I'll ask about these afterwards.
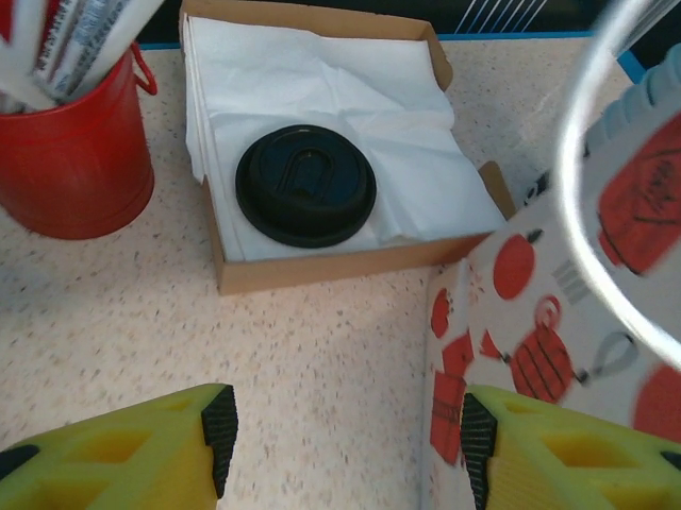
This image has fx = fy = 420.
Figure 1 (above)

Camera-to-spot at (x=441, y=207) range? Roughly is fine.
Approx. 30 centimetres.
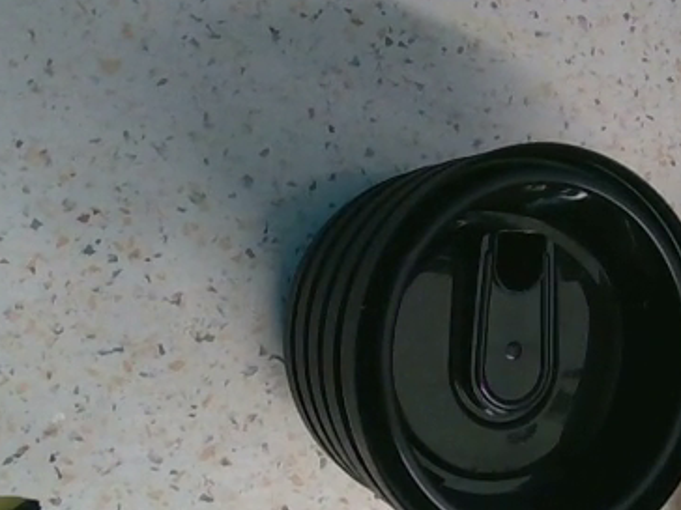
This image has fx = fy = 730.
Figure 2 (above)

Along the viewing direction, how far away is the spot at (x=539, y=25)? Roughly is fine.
Approx. 22 centimetres.
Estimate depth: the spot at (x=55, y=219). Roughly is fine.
Approx. 18 centimetres.
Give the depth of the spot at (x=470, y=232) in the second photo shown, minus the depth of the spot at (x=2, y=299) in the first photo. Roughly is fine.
-7 centimetres.
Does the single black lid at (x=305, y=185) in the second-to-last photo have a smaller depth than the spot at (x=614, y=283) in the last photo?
No.
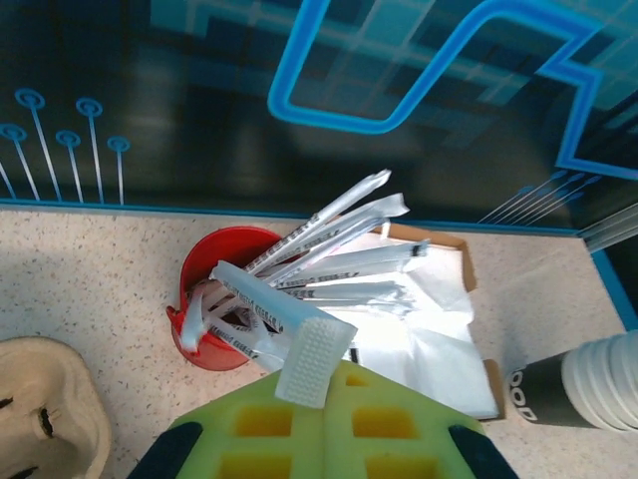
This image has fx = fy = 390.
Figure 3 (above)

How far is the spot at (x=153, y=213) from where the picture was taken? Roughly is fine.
Approx. 40 centimetres.
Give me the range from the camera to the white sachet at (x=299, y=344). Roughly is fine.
Approx. 7 centimetres.
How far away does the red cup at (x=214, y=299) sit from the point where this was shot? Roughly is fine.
Approx. 28 centimetres.
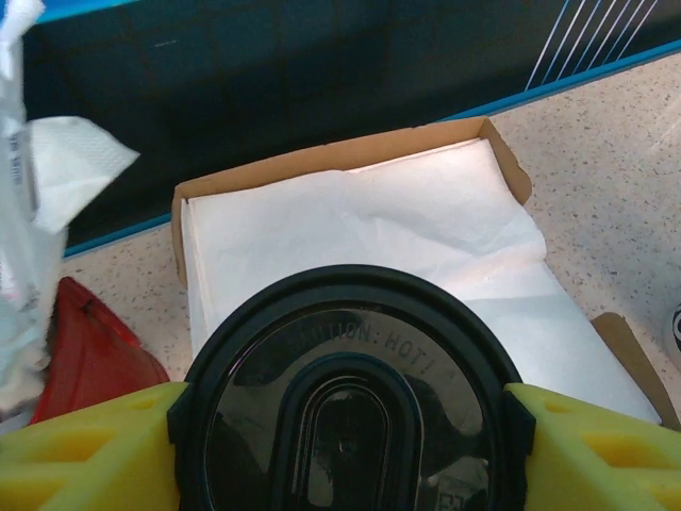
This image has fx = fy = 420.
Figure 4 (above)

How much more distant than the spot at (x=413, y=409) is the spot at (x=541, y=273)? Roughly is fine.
Approx. 15 centimetres.
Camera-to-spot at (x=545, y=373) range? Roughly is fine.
Approx. 21 centimetres.
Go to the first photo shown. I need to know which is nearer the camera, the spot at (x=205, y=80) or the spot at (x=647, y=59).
The spot at (x=205, y=80).
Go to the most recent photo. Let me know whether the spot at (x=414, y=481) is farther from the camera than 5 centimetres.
Yes.
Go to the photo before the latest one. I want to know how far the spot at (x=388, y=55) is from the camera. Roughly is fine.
Approx. 30 centimetres.
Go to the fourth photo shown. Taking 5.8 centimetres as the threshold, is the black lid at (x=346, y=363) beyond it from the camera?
Yes.
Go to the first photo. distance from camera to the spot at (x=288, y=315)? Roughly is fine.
Approx. 28 centimetres.
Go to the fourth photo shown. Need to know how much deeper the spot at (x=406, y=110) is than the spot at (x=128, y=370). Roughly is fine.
Approx. 15 centimetres.
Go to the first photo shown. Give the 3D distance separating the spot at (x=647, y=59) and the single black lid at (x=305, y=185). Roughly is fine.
Approx. 60 centimetres.
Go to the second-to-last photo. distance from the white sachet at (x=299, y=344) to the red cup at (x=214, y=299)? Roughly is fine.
Approx. 22 centimetres.
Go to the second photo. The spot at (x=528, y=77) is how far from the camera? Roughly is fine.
Approx. 22 centimetres.
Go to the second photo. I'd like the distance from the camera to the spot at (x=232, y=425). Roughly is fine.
Approx. 20 centimetres.
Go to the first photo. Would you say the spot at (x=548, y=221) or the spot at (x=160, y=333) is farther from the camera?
The spot at (x=160, y=333).
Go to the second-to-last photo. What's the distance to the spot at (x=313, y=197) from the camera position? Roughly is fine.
Approx. 46 centimetres.
